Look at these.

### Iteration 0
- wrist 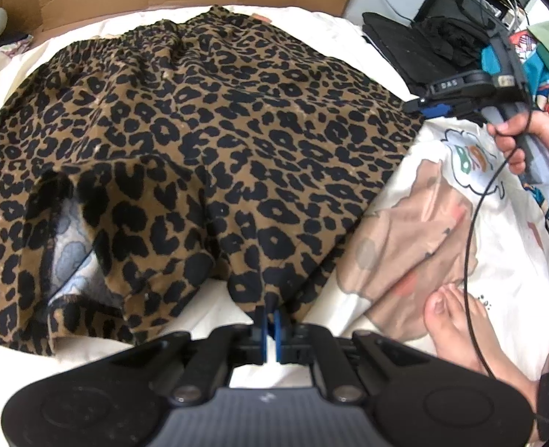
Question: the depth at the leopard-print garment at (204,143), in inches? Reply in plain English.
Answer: The distance between the camera and the leopard-print garment at (204,143) comes out to 8.2 inches.


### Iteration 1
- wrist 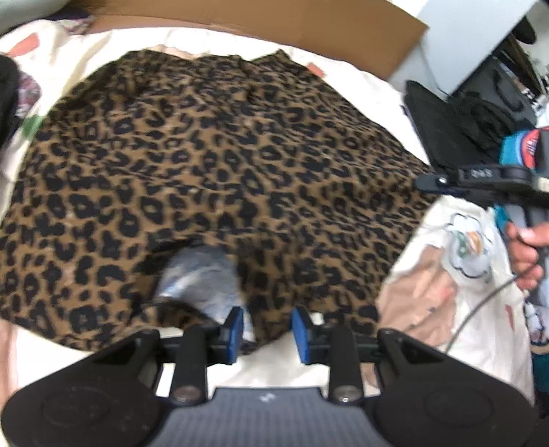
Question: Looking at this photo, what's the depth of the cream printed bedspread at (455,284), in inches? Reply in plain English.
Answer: The cream printed bedspread at (455,284) sits 12.9 inches from the camera.

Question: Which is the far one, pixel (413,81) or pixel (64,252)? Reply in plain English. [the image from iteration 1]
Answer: Between pixel (413,81) and pixel (64,252), the object deeper in the scene is pixel (413,81).

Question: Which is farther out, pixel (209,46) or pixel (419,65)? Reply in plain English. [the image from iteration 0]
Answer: Of the pair pixel (209,46) and pixel (419,65), the one farther out is pixel (419,65).

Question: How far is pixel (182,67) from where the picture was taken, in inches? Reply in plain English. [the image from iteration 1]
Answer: Pixel (182,67) has a depth from the camera of 12.4 inches.

